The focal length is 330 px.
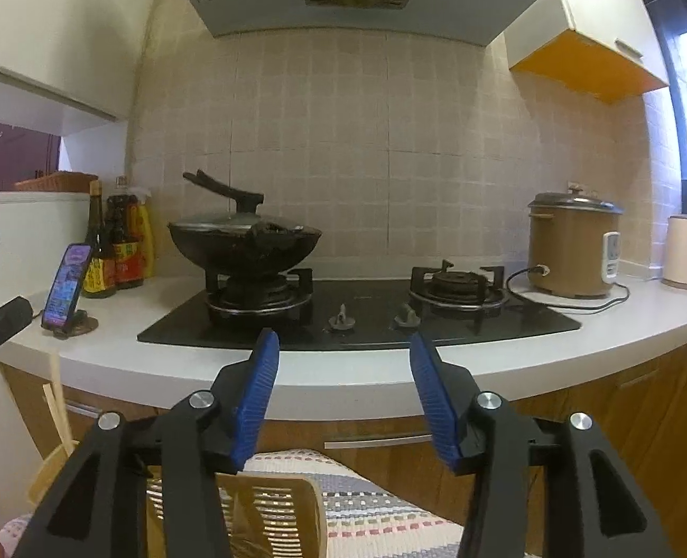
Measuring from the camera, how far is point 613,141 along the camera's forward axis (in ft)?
2.828

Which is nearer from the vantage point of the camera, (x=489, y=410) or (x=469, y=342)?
(x=489, y=410)

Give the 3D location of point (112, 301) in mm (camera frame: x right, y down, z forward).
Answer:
(-511, 58, 589)

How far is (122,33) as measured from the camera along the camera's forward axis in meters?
0.580

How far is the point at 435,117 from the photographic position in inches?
32.91

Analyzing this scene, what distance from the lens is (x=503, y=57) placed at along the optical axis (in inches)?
31.36

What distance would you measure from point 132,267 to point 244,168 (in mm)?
407

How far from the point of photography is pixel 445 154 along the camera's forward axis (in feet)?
2.822

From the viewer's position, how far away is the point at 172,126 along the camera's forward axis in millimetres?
796

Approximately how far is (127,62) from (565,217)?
4.224 ft

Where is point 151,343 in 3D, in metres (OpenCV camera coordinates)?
(-0.277, 0.097, 0.406)

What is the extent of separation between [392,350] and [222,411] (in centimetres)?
36.9

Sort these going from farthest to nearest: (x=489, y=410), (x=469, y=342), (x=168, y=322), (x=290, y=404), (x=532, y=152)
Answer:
(x=532, y=152) > (x=168, y=322) > (x=469, y=342) > (x=290, y=404) > (x=489, y=410)

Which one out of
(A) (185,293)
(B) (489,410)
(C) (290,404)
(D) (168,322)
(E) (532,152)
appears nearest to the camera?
(B) (489,410)

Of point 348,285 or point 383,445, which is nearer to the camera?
point 383,445

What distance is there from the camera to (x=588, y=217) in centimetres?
57.1

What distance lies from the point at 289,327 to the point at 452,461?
0.439 metres

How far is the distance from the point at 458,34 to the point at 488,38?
0.322 ft

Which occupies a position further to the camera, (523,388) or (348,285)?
(348,285)

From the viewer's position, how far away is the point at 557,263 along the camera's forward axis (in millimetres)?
649

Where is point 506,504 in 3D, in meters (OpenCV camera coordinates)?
(0.031, 0.045, 0.046)

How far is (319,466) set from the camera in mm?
338

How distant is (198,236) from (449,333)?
426mm
